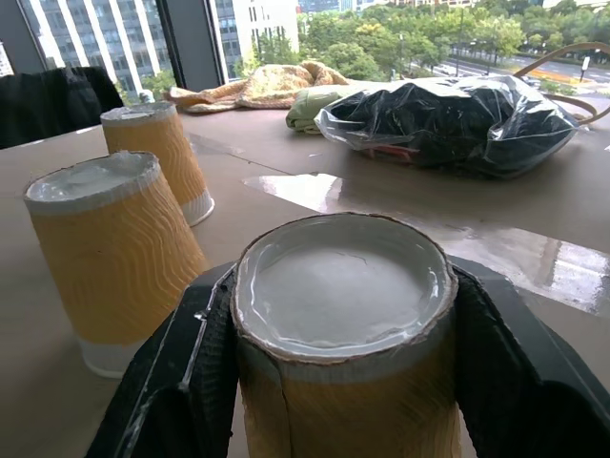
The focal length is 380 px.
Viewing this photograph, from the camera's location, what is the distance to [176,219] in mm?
181

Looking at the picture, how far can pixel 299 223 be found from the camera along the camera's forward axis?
103 mm

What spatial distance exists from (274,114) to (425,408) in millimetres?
647

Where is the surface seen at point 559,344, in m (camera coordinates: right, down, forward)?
(0.042, 0.019, 0.060)

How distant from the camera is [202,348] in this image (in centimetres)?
6.4

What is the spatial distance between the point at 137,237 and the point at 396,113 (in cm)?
25.8

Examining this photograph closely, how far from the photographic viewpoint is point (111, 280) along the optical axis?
162 mm

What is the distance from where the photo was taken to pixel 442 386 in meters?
0.07

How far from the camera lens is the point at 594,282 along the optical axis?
0.19 meters

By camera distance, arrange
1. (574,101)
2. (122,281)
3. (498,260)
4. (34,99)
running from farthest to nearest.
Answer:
(34,99) > (574,101) > (498,260) > (122,281)

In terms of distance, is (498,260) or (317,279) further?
(498,260)

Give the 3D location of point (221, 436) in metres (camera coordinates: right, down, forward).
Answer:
(-0.014, 0.038, 0.068)

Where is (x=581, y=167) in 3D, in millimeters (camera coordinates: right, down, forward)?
(236, -51, 312)

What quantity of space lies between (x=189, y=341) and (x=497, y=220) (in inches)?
9.56

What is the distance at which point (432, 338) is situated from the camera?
0.230 feet

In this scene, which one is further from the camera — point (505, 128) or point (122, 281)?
point (505, 128)

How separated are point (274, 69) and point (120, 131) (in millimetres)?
418

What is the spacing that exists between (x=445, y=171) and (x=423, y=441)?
291 mm

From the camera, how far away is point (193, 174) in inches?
11.51

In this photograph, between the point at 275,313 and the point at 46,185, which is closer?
the point at 275,313

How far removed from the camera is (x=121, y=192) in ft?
0.52

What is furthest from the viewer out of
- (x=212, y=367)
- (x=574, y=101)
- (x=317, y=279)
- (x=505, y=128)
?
(x=574, y=101)

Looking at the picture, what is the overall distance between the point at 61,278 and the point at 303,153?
0.31 meters
